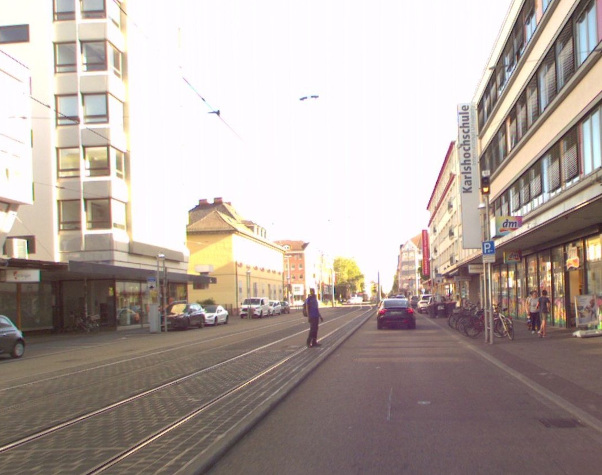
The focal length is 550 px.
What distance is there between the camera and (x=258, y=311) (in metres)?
52.4

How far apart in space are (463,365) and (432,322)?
68.9ft

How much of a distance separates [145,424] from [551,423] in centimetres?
503

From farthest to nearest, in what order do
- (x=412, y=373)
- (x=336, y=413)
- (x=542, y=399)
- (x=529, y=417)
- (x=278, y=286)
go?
1. (x=278, y=286)
2. (x=412, y=373)
3. (x=542, y=399)
4. (x=336, y=413)
5. (x=529, y=417)

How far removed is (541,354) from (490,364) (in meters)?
1.79

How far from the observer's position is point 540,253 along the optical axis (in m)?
22.7

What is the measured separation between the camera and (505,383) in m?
9.15

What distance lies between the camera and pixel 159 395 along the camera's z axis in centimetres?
937

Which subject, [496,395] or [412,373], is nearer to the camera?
[496,395]

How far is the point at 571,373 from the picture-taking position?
9.57 m

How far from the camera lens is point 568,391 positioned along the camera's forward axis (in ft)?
26.0

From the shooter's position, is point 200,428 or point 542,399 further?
point 542,399

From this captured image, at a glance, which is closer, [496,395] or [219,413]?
[219,413]

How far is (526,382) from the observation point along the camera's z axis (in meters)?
9.11

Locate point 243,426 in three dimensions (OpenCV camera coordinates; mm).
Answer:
(-677, 2164, 6420)

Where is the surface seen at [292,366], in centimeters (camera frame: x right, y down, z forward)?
(-21, 280, 1212)

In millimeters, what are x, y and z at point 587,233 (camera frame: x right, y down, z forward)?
(9048, -196, 16488)

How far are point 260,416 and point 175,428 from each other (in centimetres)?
103

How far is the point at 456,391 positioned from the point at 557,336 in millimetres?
9888

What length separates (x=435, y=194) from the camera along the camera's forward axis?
75.9 metres

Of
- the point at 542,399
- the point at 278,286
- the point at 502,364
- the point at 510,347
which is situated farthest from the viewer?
the point at 278,286

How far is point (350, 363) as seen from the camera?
508 inches

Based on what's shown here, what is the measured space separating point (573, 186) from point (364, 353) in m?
9.27
